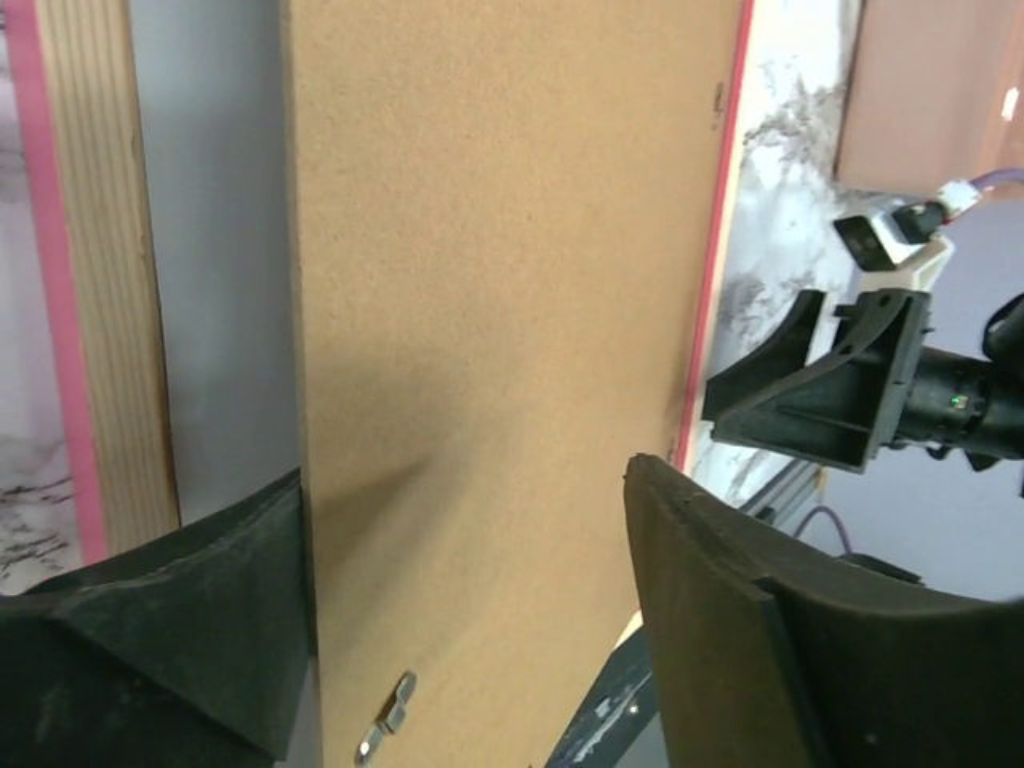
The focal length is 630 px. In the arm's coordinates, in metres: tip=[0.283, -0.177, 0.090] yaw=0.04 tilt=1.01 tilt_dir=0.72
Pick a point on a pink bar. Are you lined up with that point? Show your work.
Pink bar: pixel (34, 116)
Where the gripper would land if lowered straight down: (444, 454)
Gap right in the picture ≈ -0.057 m
Gap up in the picture ≈ 0.079 m
Picture right, in the arm's axes = (cos(yaw), sin(yaw)) = (cos(0.04), sin(0.04)) = (0.999, 0.040)
Picture up, in the arm's axes = (-sin(yaw), cos(yaw)) = (-0.040, 0.999)
Move = gap right · picture right + gap up · picture up = -0.057 · (0.999, 0.040) + 0.079 · (-0.040, 0.999) = (-0.060, 0.077) m
Target = tip + move = (0.283, -0.177) + (-0.060, 0.077) = (0.223, -0.100) m
Distance to move = √((-0.060)² + 0.077²) = 0.098 m
Lined up (within 0.02 m)? 0.098 ≥ 0.02, so no
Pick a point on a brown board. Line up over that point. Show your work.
Brown board: pixel (506, 159)
Where the gripper would land if lowered straight down: (444, 454)
Gap right in the picture ≈ 0.029 m
Gap up in the picture ≈ 0.071 m
Picture right, in the arm's axes = (cos(yaw), sin(yaw)) = (cos(0.04), sin(0.04)) = (0.999, 0.040)
Picture up, in the arm's axes = (-sin(yaw), cos(yaw)) = (-0.040, 0.999)
Move = gap right · picture right + gap up · picture up = 0.029 · (0.999, 0.040) + 0.071 · (-0.040, 0.999) = (0.026, 0.072) m
Target = tip + move = (0.283, -0.177) + (0.026, 0.072) = (0.309, -0.105) m
Distance to move = √(0.026² + 0.072²) = 0.077 m
Lined up before moving (within 0.02 m)? 0.077 ≥ 0.02, so no
